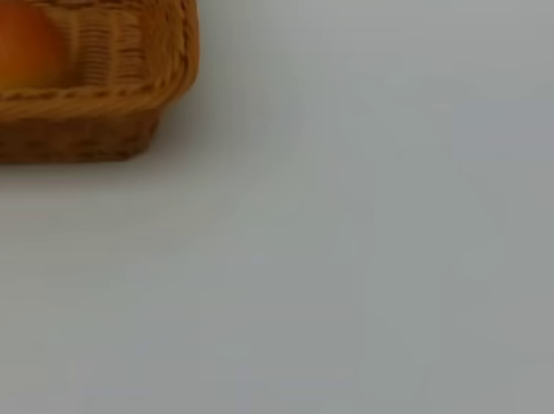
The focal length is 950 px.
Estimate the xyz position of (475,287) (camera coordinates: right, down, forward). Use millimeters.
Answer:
(99, 40, 480)

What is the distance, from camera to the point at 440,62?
60.8 cm

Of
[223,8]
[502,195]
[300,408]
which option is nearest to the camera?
[300,408]

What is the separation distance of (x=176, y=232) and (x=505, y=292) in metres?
0.170

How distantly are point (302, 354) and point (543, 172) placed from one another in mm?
187

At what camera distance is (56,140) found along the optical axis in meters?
0.514

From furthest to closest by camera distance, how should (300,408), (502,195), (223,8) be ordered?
(223,8)
(502,195)
(300,408)

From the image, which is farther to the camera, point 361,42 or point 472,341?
point 361,42

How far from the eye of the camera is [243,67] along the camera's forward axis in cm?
60.2

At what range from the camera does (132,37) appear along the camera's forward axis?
0.604 metres

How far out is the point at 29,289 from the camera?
47.3 cm

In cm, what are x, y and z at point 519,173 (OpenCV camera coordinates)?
(13.5, -1.8, 53.9)

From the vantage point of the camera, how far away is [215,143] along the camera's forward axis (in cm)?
55.2

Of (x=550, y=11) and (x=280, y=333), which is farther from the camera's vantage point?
(x=550, y=11)

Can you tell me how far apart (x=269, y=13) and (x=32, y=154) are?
201 mm

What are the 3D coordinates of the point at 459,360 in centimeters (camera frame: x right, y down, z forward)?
(8.5, 7.2, 44.8)

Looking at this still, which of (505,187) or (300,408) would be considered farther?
(505,187)

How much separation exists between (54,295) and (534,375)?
23.2 cm

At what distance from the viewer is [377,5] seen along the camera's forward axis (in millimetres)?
652

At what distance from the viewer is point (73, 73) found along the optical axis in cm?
58.0

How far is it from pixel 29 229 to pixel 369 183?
186mm

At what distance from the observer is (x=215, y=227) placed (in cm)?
50.5

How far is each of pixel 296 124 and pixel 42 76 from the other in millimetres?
147
